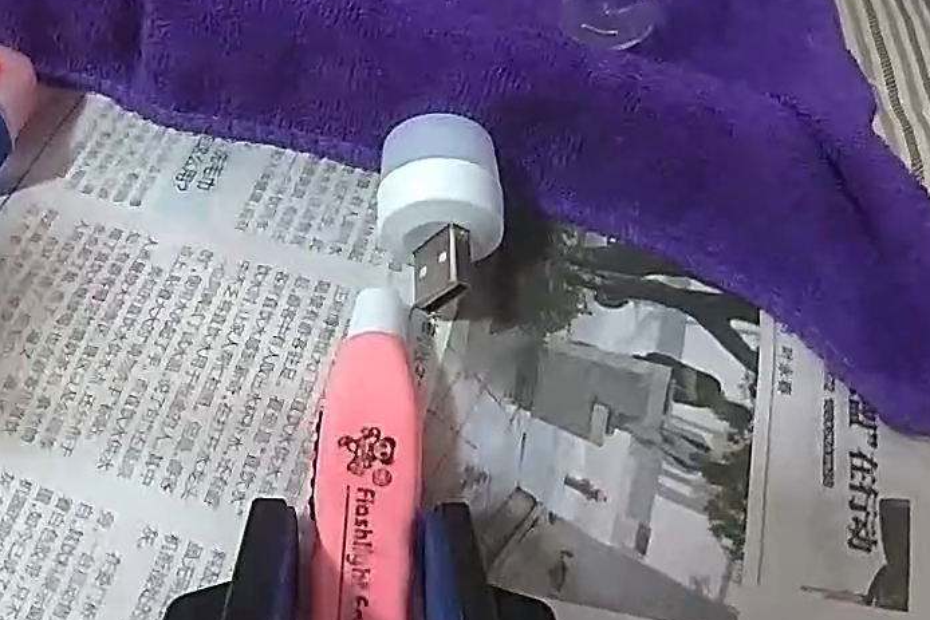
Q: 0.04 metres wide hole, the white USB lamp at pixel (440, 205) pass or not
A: Yep.
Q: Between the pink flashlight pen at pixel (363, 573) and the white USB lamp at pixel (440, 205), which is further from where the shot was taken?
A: The white USB lamp.
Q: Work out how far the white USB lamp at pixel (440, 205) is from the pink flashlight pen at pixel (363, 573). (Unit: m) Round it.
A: 0.06 metres.
